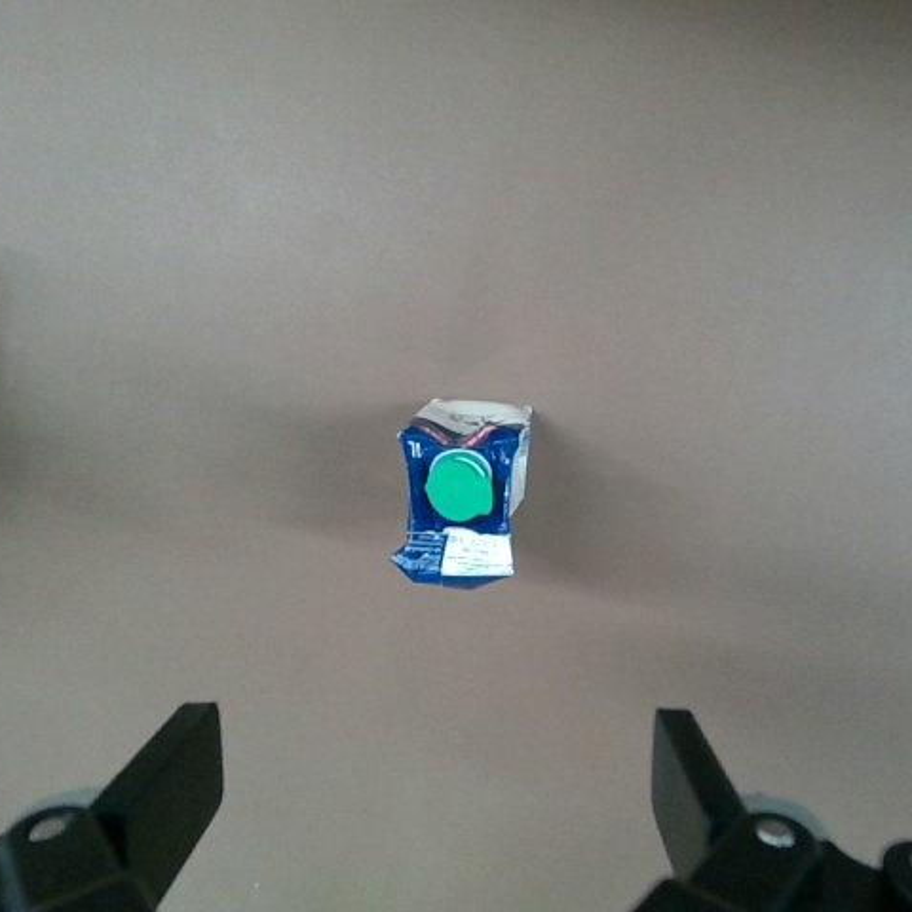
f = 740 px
**Question:** If the end effector travels 40 cm straight along where it's pointed, does it stop short of the green cap?
**Answer:** no

